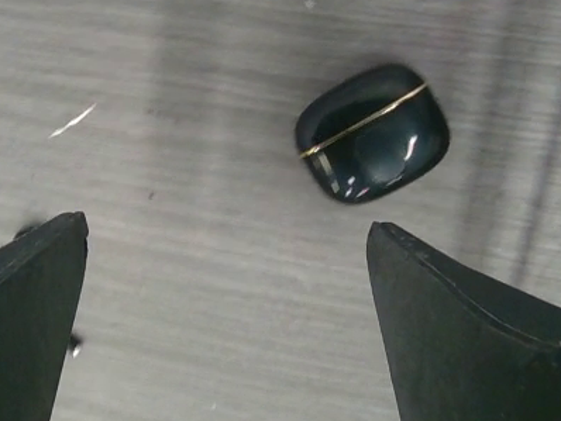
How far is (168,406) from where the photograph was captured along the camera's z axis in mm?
267

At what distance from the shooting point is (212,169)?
0.232m

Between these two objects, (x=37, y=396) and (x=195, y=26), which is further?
(x=195, y=26)

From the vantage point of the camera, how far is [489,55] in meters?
0.209

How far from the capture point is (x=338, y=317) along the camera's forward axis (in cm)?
24.5

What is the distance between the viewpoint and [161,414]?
26.9cm

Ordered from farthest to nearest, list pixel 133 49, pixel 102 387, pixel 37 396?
pixel 102 387 → pixel 133 49 → pixel 37 396

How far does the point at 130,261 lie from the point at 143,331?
35mm

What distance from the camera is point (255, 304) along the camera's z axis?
0.247 metres

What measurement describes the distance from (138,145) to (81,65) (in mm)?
42

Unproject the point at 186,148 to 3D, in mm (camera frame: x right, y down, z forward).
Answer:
(-40, -26, 231)

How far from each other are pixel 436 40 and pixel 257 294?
128 millimetres

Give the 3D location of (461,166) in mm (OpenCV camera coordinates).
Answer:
(70, -17, 221)

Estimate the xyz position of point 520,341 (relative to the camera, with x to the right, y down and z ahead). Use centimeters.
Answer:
(3.1, 1.7, 7.5)

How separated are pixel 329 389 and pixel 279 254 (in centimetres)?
6.7

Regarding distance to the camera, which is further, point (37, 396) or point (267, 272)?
point (267, 272)

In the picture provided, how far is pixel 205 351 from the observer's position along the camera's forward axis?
0.843 feet

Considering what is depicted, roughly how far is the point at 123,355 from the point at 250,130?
0.125 metres

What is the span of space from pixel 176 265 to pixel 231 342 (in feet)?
0.142

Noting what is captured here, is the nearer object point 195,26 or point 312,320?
point 195,26

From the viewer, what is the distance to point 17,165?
242mm

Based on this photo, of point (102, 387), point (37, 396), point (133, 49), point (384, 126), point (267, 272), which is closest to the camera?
point (37, 396)

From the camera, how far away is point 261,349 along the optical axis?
0.253m
